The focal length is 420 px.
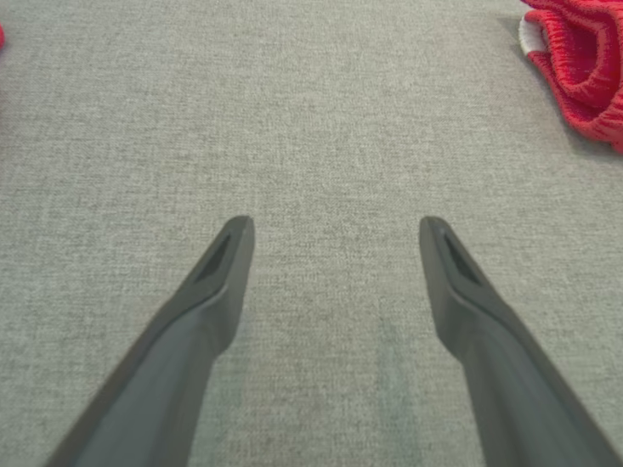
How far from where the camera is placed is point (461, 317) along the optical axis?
8.3 cm

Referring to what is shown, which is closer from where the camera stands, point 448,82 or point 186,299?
point 186,299

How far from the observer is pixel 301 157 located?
0.540 feet

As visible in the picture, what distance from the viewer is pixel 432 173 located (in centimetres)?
16.7

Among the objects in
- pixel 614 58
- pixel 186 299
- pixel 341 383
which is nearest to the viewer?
pixel 186 299

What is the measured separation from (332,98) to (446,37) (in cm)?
8.8

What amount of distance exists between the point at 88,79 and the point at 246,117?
71 mm

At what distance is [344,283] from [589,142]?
5.51 inches

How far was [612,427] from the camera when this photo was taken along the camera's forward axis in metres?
0.13

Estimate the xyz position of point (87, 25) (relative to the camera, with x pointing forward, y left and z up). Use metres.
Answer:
(0.197, 0.109, 0.102)

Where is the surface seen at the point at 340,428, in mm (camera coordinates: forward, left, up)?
(120, -8, -55)

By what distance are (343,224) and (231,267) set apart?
0.07 metres

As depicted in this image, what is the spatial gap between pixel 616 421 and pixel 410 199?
0.320 ft

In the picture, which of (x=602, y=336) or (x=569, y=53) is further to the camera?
(x=569, y=53)

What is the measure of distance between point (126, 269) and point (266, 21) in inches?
5.87

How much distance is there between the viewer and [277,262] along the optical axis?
141mm

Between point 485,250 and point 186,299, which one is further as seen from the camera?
point 485,250

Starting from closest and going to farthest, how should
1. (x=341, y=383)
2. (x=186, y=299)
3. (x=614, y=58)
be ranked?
(x=186, y=299) → (x=341, y=383) → (x=614, y=58)

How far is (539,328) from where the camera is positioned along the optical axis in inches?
5.47

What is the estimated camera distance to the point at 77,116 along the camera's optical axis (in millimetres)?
164

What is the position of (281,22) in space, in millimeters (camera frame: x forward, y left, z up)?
(213, 16, 112)

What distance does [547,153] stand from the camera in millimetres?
180

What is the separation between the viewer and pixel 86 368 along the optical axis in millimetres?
120
